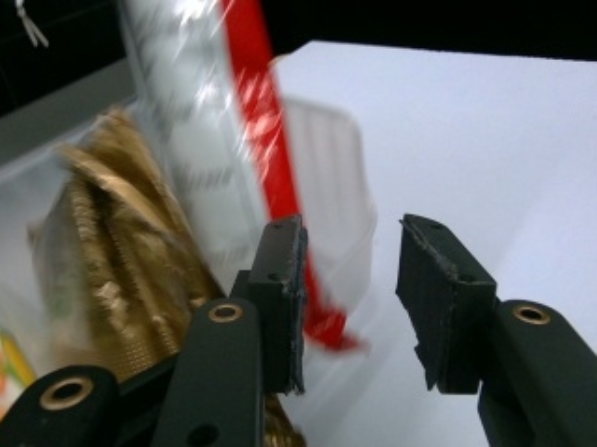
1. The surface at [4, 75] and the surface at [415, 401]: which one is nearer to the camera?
The surface at [415, 401].
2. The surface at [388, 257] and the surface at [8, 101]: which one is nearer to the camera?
The surface at [388, 257].
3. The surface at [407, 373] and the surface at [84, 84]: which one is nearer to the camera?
The surface at [407, 373].
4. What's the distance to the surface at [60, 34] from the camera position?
4.8 feet.
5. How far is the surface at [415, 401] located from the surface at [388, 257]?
0.3 feet.
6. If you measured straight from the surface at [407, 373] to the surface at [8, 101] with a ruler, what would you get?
5.6 feet.
